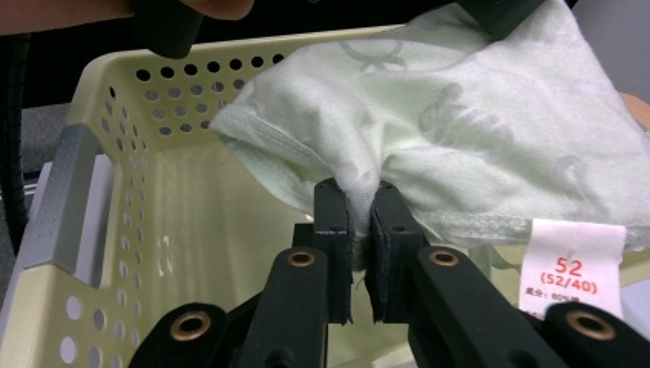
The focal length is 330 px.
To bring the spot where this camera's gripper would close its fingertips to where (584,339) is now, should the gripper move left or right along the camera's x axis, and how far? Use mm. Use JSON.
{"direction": "right", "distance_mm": 30}

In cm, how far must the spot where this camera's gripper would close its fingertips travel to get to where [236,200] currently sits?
14.5

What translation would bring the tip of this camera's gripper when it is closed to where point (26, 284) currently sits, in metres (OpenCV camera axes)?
(-0.111, 0.028, 0.001)

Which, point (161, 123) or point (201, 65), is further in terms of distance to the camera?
point (161, 123)

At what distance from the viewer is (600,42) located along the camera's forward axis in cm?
115.2

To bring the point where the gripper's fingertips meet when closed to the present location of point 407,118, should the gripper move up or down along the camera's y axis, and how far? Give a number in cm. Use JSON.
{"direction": "up", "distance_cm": 2.5}

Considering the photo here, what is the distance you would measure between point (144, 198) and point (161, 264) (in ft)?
0.150

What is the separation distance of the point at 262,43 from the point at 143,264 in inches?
6.23

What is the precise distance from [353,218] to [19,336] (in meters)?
0.111

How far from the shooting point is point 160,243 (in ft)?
0.706

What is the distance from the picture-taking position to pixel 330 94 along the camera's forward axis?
0.099m

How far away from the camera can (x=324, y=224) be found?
7.8 cm

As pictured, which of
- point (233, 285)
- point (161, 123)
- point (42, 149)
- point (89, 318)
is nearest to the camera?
point (89, 318)

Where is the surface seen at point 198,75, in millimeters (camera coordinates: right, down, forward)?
(-86, -74, 227)

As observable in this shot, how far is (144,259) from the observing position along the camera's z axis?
19.6cm

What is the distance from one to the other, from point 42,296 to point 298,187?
0.307 ft

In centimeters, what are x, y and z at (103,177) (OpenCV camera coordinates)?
(-16.9, -0.5, 25.3)

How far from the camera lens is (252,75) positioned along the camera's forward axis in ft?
0.783

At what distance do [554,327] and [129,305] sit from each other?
17.8 cm

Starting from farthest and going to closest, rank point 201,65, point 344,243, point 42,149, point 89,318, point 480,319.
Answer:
point 42,149
point 201,65
point 89,318
point 344,243
point 480,319

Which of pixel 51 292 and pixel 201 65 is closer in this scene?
pixel 51 292

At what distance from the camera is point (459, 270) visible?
0.211ft

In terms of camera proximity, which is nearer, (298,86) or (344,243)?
(344,243)

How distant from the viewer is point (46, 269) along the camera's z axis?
0.117 metres

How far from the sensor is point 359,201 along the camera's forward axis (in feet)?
0.294

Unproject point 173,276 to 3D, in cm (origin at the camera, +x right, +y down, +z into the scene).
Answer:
(-9.1, 5.7, 20.2)

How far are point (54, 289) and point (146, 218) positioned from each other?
10.0 cm
